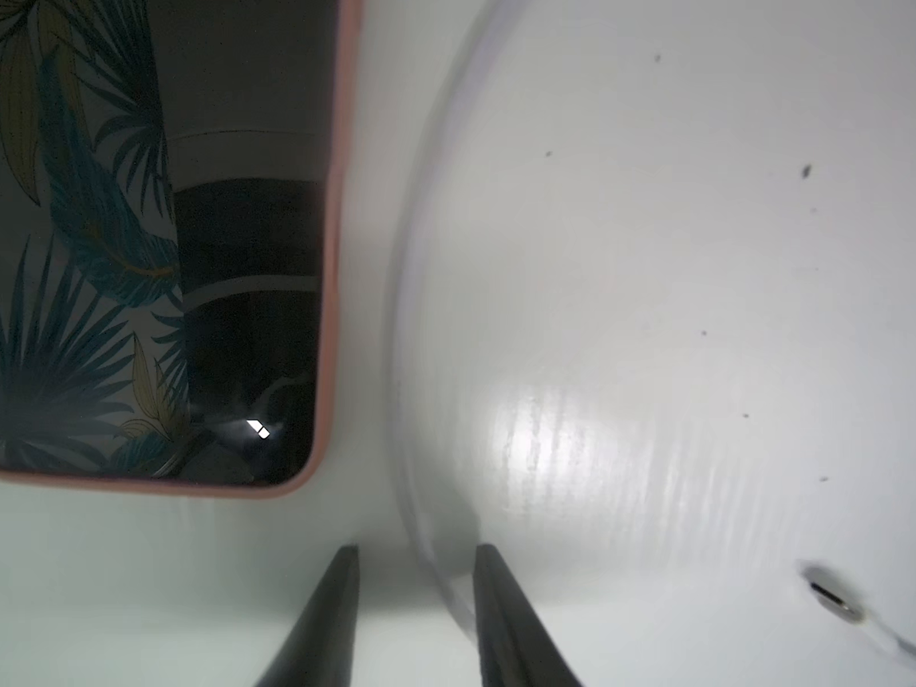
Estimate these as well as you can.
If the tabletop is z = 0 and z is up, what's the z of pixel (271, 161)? 0.0 centimetres
